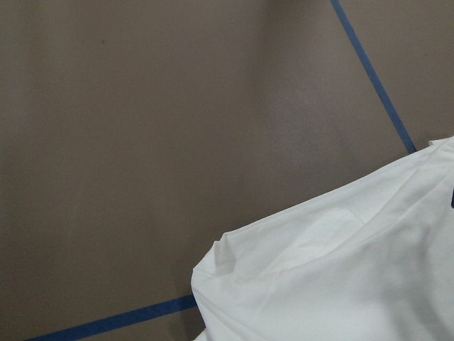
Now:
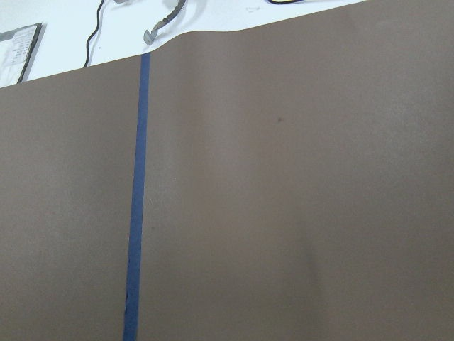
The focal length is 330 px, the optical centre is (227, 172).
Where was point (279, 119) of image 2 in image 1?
[104, 42]
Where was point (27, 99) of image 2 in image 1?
out of view
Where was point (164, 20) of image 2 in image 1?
out of view
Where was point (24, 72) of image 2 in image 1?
out of view
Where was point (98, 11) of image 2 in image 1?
out of view
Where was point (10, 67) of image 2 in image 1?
out of view
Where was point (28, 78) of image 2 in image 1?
out of view
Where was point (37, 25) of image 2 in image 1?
out of view
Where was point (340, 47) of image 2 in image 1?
out of view
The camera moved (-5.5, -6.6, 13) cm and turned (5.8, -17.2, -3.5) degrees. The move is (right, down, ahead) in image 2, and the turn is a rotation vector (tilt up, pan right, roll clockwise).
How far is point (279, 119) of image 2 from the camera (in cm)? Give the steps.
In image 1: (104, 42)
Lens distortion: small
Without the rotation = (104, 42) rotated by (-5.8, 17.2, 3.5) degrees = (217, 82)
Shift in x = 217 - 279 = -62 px
Pixels from centre = 217 - 227 = -10 px
Depth = (focal length × move right - pixels from centre × move ahead) / shift = (330 × (-5.5) - (-10) × 13) / (-62) = (-1815 - (-130)) / (-62) = -1685 / (-62) = 27.2 cm
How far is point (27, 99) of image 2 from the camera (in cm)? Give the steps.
In image 1: out of view, so can't triangulate
Depth by eye ≈ 35.2 cm
